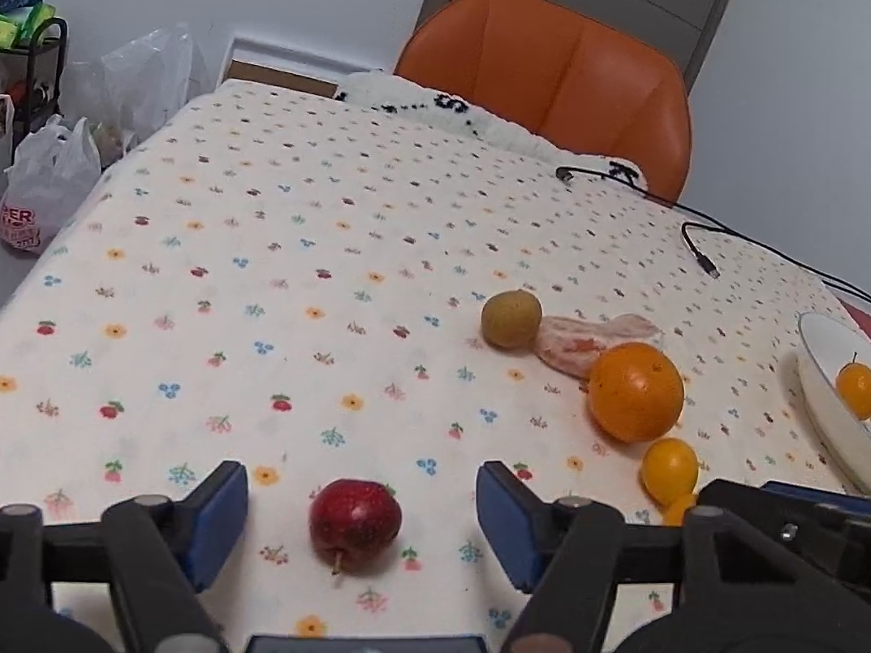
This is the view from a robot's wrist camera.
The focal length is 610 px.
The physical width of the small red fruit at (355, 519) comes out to 2.5 centimetres.
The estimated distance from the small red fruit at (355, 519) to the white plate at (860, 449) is 28.9 centimetres.
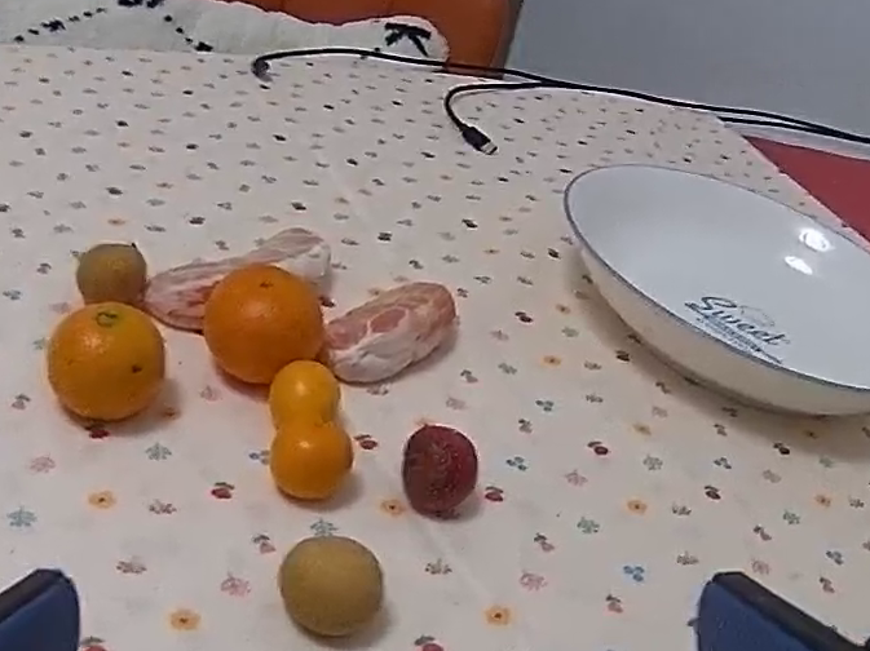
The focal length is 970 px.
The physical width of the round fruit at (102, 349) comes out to 3.7 centimetres.
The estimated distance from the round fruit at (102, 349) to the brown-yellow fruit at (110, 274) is 6.5 centimetres.
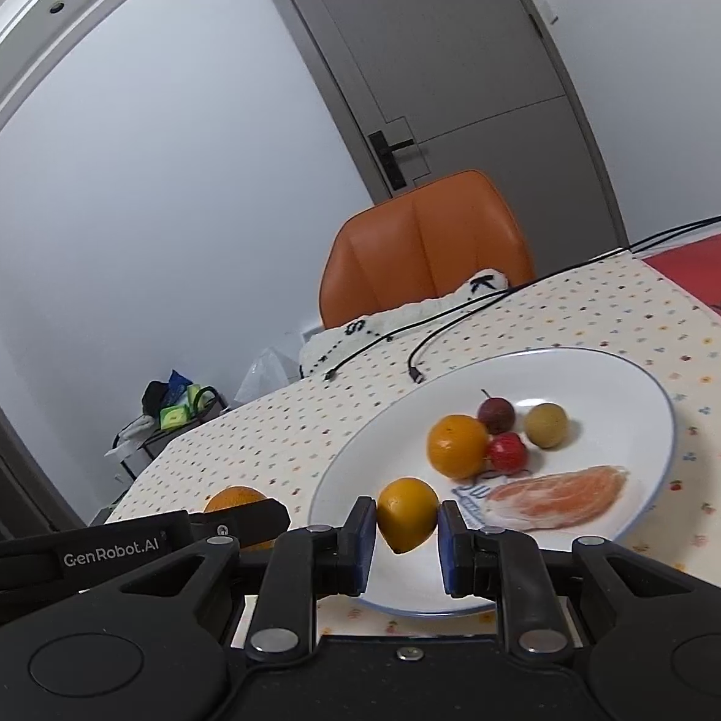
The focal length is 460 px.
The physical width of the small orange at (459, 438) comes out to 3.4 centimetres.
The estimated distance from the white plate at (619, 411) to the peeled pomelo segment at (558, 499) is 7.2 centimetres.
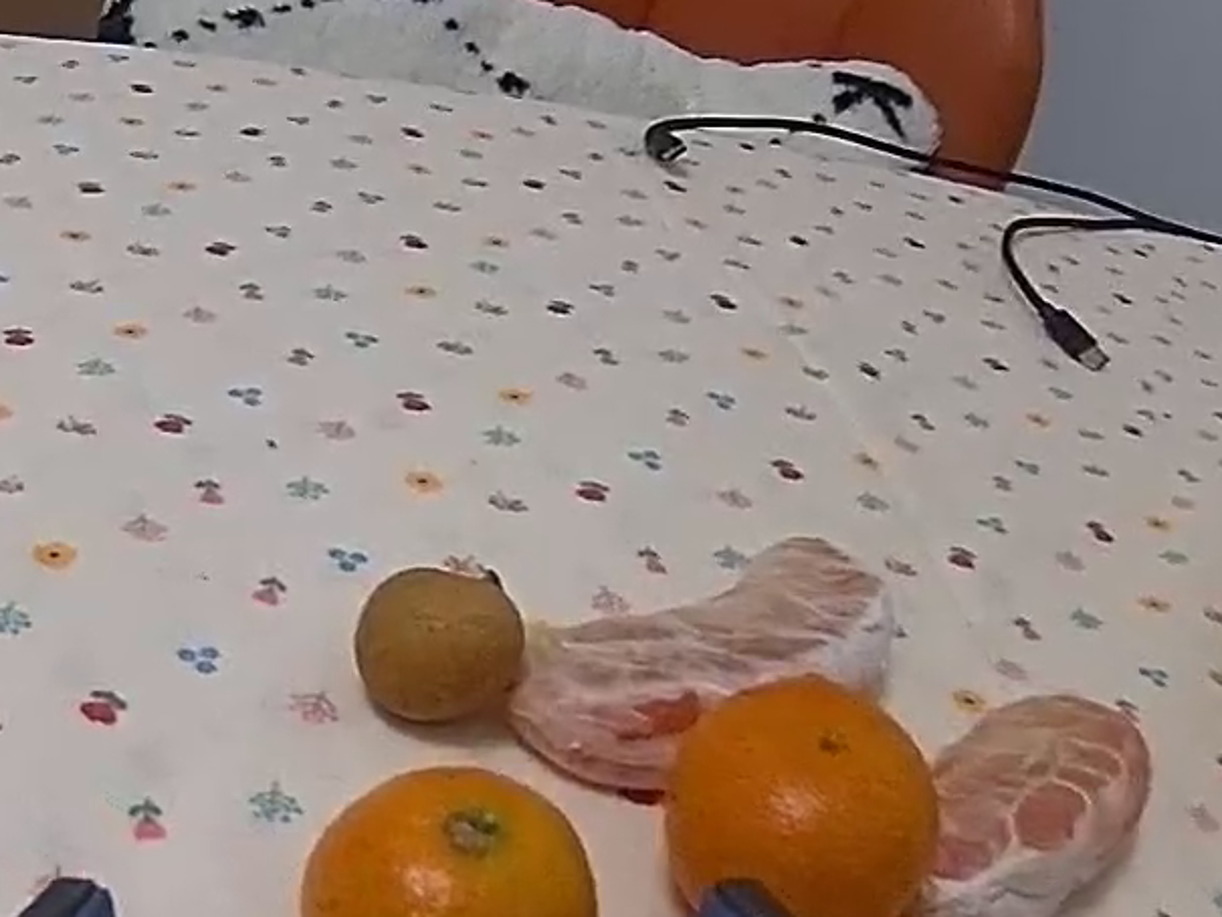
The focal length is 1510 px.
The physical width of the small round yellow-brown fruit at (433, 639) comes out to 2.7 centimetres.
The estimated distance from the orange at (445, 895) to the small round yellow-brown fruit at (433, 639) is 6.4 centimetres.
